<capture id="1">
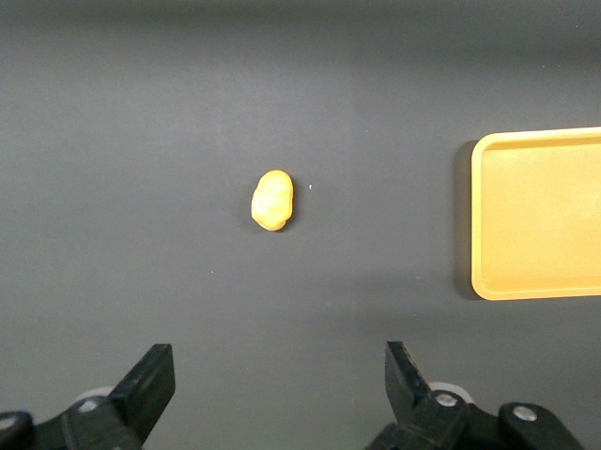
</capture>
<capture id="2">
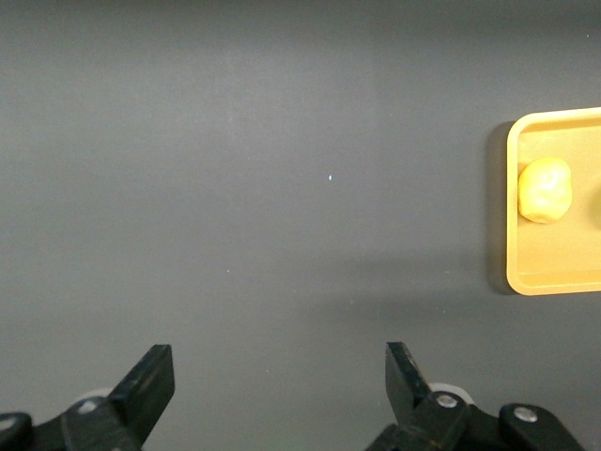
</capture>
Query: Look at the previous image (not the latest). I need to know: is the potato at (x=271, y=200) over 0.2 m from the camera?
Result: Yes.
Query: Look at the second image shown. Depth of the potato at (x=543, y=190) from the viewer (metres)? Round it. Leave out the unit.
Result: 0.49
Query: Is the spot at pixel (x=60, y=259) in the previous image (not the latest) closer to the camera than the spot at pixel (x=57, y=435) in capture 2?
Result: No.
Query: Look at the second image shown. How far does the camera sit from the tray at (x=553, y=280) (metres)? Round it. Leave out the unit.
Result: 0.54
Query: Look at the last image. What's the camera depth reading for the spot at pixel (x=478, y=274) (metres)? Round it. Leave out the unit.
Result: 0.56
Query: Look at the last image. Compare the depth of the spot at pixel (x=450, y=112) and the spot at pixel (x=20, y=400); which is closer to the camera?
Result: spot at pixel (x=450, y=112)
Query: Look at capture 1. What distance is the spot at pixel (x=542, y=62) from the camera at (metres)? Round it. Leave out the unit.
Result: 0.56
